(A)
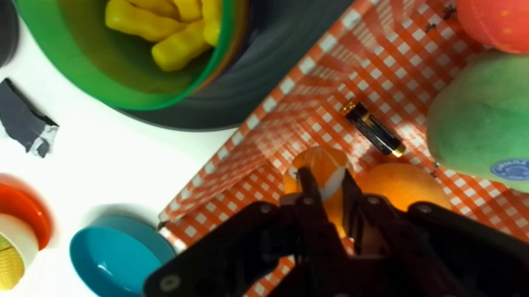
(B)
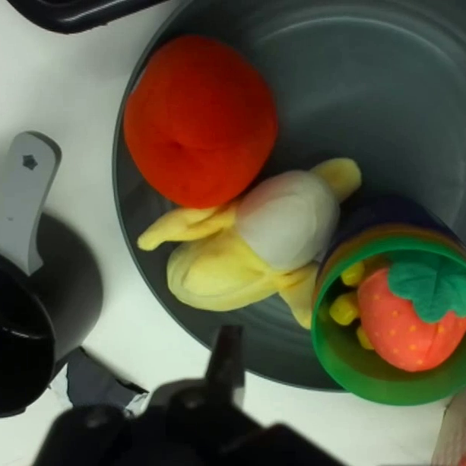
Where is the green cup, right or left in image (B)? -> Right
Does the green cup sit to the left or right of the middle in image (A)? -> Left
